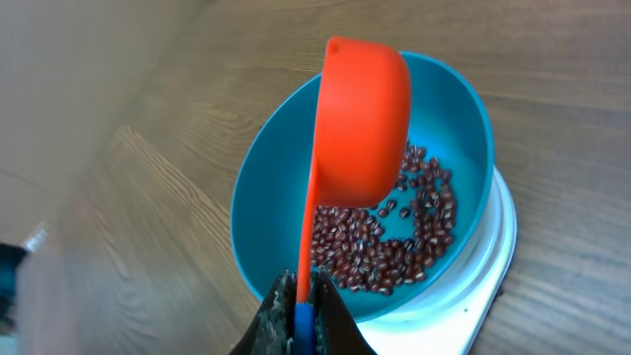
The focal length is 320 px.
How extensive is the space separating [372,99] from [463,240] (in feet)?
0.235

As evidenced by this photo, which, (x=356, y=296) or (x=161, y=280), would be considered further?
(x=161, y=280)

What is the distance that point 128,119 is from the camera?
771mm

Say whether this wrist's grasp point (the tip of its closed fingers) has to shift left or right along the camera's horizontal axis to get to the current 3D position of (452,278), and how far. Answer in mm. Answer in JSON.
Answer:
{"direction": "right", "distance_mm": 80}

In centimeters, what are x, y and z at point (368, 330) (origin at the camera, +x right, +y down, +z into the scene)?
(3.7, 10.3, 21.3)

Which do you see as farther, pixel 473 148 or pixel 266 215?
pixel 266 215

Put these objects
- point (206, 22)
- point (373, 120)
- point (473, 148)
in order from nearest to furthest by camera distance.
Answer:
point (373, 120)
point (473, 148)
point (206, 22)

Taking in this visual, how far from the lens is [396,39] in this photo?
1.182ft

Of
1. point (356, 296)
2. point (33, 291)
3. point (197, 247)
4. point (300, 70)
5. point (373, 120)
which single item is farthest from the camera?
point (33, 291)

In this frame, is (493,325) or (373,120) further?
(493,325)

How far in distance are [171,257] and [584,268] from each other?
0.420m

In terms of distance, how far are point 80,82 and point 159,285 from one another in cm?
58.7

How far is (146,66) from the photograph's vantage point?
2.620ft

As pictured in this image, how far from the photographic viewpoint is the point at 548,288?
0.618 feet

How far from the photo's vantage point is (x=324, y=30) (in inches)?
17.87

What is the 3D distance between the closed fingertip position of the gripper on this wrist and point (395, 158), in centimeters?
4.9

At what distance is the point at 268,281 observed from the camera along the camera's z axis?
0.632 feet

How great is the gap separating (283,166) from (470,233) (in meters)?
0.159

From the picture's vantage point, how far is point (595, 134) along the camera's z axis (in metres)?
0.210

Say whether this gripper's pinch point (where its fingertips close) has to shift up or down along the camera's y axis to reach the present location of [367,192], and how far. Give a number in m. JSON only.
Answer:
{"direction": "up", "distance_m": 0.029}

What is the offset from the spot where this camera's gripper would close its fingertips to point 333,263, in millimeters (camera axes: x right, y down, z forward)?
(15, 27, 129)

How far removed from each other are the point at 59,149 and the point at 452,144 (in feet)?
2.890

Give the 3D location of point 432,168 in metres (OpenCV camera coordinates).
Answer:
(0.081, -0.005, 0.217)

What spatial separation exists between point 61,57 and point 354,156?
85.5 cm

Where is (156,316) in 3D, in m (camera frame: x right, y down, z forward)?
(-0.189, 0.169, 0.383)

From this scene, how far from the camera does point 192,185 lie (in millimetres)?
468

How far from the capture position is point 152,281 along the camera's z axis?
1.378ft
